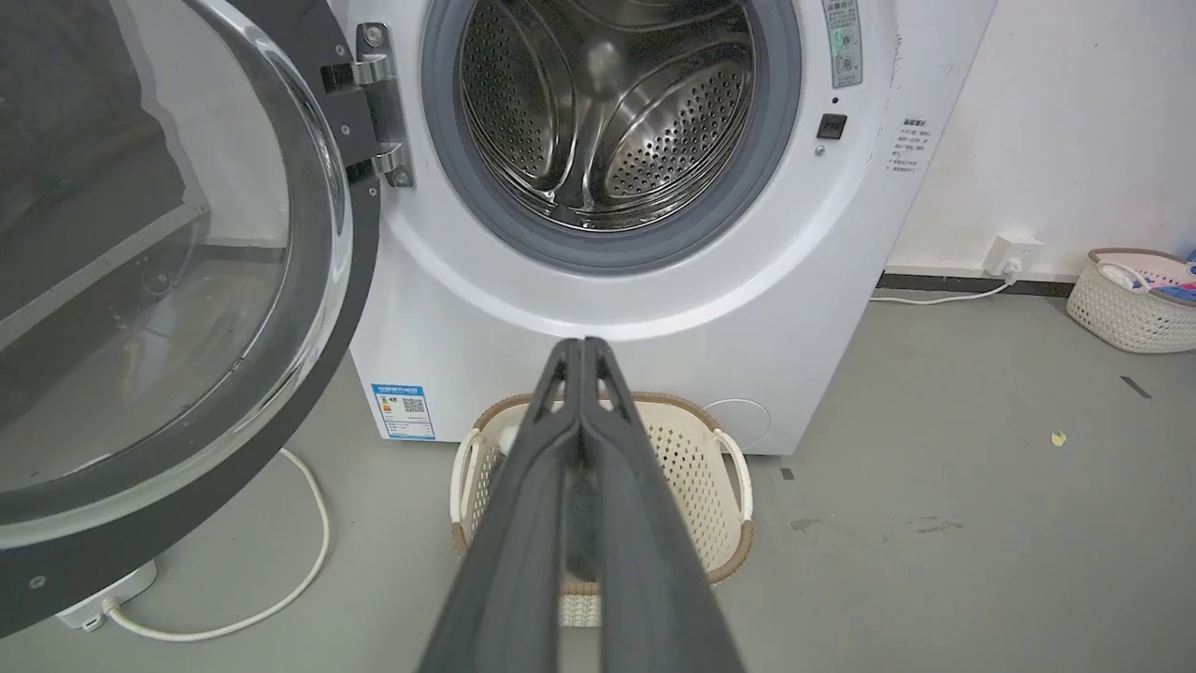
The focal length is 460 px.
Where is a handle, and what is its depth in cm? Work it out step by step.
Location: (720, 436)
Edges: (724, 432), (752, 514)
Size in the image = √((752 − 724)² + (514 − 432)²) = 87 px
Physical size ≈ 9.5 cm
Distance from the camera = focal length × physical size ÷ size in the image = 460 × 9.5 ÷ 87 = 50.2 cm
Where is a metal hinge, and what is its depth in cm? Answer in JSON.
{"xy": [376, 78], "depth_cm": 38.5}
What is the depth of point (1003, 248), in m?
1.015
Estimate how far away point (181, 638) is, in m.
0.469
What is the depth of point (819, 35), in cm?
36.9
